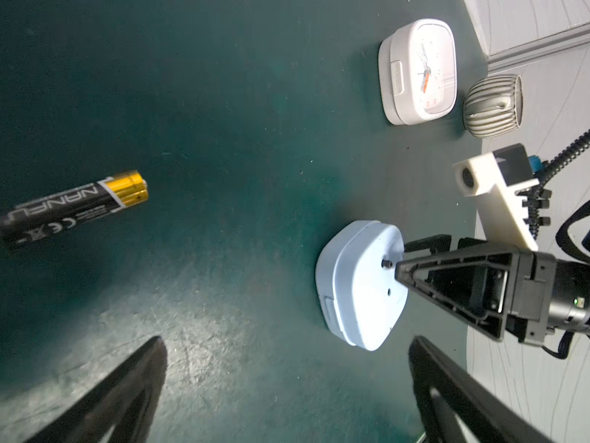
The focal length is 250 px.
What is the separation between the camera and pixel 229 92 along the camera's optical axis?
0.471 ft

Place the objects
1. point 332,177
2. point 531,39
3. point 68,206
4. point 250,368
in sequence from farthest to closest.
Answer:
point 531,39 → point 332,177 → point 250,368 → point 68,206

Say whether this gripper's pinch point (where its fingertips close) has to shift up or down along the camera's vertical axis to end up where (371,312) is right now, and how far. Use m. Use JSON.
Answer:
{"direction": "down", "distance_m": 0.019}

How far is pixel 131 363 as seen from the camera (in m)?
0.079

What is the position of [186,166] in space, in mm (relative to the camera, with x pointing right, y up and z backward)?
(-58, 27, -129)

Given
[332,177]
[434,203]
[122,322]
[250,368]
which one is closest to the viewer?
[122,322]

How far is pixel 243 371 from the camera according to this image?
16.4 centimetres

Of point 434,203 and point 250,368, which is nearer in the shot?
point 250,368

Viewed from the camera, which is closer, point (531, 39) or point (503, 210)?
point (503, 210)

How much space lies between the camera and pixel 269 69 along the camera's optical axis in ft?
0.530

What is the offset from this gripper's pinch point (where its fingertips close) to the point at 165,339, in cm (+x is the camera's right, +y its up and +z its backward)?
(-6.5, -0.9, -3.2)

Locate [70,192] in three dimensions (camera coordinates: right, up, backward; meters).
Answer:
(-0.088, 0.011, -0.094)

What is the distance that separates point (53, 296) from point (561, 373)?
31.63 inches

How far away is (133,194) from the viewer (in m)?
0.106

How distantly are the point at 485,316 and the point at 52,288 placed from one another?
252mm

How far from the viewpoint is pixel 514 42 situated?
21.76 inches

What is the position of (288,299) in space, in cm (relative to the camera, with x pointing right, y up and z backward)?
(-0.6, -5.5, -18.8)

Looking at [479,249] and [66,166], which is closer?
[66,166]

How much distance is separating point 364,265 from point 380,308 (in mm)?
44

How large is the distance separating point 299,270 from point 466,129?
492 mm

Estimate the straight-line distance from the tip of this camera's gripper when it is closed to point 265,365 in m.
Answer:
0.095

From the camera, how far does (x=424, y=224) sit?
36.8 cm

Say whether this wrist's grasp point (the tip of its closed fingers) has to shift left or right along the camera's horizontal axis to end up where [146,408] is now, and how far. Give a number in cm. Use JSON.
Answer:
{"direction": "left", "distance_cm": 4.7}

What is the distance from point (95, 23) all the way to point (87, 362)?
0.136 meters

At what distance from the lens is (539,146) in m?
0.562

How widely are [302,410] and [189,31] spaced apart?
0.849 ft

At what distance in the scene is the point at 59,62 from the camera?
93 mm
